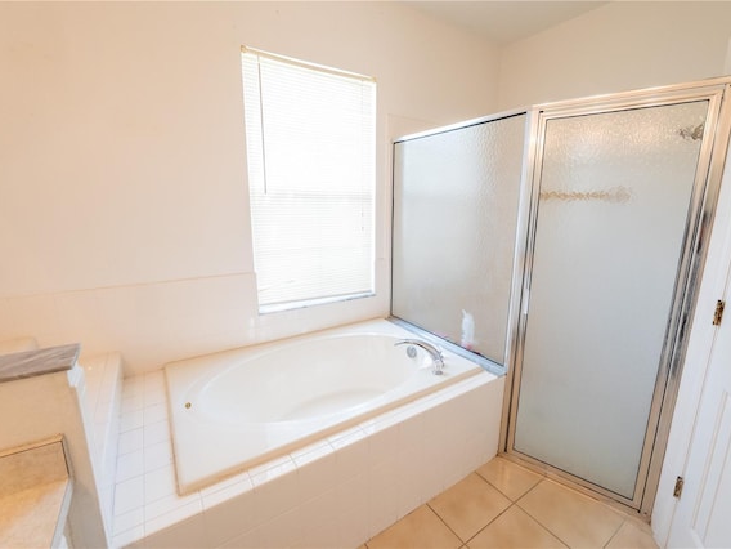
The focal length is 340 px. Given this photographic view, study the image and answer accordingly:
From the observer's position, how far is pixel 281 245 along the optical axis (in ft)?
6.66

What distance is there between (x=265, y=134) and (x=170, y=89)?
17.7 inches

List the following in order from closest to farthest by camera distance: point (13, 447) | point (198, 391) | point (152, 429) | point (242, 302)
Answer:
point (13, 447)
point (152, 429)
point (198, 391)
point (242, 302)

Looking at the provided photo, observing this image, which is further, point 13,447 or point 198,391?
point 198,391

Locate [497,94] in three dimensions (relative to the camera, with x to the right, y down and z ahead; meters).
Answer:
(1.03, -1.39, 2.57)

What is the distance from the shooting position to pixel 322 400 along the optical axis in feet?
6.84

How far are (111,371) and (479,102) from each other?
9.12 ft

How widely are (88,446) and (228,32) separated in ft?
5.79

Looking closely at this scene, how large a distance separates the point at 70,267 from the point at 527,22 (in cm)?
290

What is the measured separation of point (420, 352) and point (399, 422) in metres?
0.64

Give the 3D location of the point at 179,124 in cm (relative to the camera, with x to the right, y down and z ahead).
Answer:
(-87, -70, 163)

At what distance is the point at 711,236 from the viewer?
1077 millimetres

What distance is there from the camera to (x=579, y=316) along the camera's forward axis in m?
1.45

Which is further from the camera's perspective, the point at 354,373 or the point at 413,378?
the point at 354,373

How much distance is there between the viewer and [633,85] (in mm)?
1859

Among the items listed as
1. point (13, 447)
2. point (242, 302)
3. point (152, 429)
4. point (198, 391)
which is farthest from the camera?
point (242, 302)

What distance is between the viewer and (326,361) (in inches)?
84.2

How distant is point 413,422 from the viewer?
1.39 metres

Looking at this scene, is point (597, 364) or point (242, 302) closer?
point (597, 364)

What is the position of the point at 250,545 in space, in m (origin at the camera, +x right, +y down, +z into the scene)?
(-0.36, 0.86, 1.09)

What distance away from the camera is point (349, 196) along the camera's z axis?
2185 millimetres

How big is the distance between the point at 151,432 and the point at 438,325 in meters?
1.54

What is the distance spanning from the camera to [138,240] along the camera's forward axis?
165 cm
